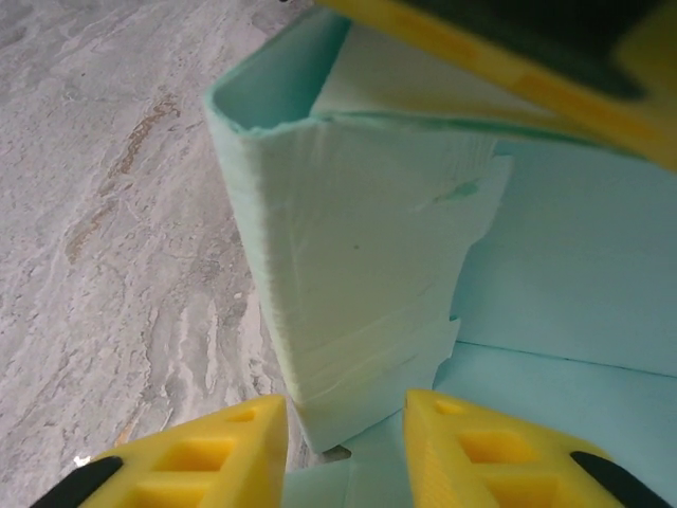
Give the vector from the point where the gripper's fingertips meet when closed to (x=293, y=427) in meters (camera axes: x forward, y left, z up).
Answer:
(0.027, 0.015, -0.015)

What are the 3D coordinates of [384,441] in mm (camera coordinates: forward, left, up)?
(115, -12, -53)

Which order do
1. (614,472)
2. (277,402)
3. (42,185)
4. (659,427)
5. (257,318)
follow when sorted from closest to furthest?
(614,472)
(277,402)
(659,427)
(257,318)
(42,185)

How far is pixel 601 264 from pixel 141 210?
174mm

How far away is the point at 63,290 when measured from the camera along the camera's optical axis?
0.515 feet

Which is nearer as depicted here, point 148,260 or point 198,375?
point 198,375

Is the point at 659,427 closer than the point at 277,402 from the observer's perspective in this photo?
No

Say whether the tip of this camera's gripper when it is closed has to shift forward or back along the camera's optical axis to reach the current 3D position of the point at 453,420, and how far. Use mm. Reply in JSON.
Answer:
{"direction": "back", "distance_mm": 19}

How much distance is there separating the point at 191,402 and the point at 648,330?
0.417 ft

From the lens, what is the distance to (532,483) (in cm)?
5.8

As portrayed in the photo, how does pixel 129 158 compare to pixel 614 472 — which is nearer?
pixel 614 472

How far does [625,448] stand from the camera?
0.105 m

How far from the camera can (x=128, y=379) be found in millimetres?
133

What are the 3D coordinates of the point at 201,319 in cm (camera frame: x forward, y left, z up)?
(14.5, 4.9, -2.3)

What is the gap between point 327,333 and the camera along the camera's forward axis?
0.244ft

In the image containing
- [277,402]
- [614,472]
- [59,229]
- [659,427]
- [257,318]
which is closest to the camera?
[614,472]

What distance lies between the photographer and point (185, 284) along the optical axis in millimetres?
155

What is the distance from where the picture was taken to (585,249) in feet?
0.276

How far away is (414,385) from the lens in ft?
0.369

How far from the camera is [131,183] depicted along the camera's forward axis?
195 mm

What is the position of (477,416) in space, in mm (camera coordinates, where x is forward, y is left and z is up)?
(76, -25, -30)

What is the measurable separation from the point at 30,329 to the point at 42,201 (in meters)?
0.073

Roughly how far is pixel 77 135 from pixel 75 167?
0.030 m

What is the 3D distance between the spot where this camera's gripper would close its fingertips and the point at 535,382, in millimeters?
60

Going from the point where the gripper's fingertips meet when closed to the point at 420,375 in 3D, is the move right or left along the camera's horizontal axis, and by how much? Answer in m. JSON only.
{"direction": "right", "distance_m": 0.020}

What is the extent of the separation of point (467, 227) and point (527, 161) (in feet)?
0.049

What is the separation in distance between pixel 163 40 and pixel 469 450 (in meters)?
0.330
